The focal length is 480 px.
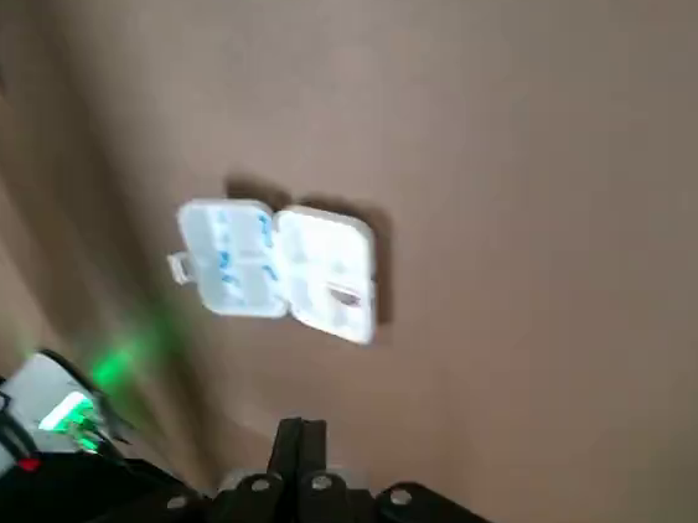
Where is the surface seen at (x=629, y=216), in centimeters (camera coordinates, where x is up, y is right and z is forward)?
(2.4, 14.7, 25.6)

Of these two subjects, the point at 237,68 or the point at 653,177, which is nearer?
the point at 653,177

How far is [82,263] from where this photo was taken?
0.579 metres

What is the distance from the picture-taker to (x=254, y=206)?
360 millimetres

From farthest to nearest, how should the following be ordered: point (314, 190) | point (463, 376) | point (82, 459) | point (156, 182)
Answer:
point (82, 459)
point (156, 182)
point (463, 376)
point (314, 190)

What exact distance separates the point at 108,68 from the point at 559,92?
330 mm

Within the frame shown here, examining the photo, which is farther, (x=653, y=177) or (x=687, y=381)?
(x=687, y=381)

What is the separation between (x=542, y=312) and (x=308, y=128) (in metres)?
0.194

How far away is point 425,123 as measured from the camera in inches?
10.99

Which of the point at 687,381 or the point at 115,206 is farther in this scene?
the point at 115,206

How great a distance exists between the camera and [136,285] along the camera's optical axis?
21.44 inches

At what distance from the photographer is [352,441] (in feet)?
1.667

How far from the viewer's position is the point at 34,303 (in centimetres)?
73.3

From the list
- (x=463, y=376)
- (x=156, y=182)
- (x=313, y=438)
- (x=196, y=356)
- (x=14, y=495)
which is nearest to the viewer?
(x=313, y=438)

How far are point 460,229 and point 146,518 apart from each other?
0.251 meters

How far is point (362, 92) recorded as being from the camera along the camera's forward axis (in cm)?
28.6

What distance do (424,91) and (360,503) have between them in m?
0.223

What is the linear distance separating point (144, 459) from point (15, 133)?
67.2 cm

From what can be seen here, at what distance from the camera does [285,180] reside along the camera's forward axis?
0.352 metres

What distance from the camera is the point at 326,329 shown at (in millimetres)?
398

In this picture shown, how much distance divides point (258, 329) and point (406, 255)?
20.2 cm

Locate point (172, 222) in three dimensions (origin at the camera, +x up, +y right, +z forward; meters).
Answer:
(0.037, -0.166, 0.446)

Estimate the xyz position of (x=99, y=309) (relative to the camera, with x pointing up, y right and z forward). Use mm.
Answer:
(-64, -335, 629)
